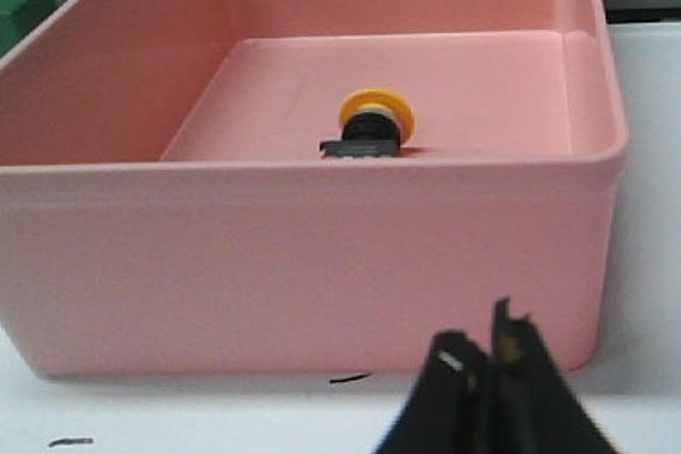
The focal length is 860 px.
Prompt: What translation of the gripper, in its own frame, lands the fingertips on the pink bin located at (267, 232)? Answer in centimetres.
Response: Left 7.2 centimetres; down 5.3 centimetres; forward 16.2 centimetres.

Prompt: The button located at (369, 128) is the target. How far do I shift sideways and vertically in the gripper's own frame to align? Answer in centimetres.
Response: Left 5.5 centimetres; down 6.3 centimetres.

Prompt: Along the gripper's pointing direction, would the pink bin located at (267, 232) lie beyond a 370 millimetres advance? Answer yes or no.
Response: No.

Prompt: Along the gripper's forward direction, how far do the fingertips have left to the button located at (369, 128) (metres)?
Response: About 0.300 metres.

